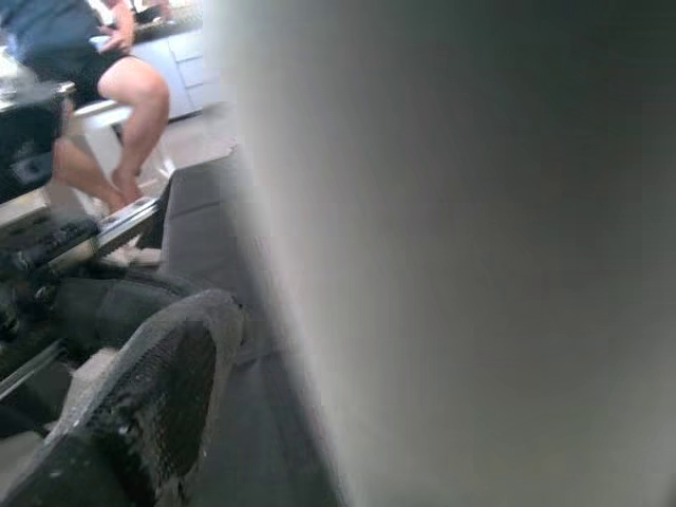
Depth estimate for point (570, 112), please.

5.3 cm

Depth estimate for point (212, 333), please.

7.9 cm

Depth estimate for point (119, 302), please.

15.7 cm

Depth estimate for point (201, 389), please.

7.5 cm

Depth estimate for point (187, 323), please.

7.5 cm

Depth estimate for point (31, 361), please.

16.5 cm

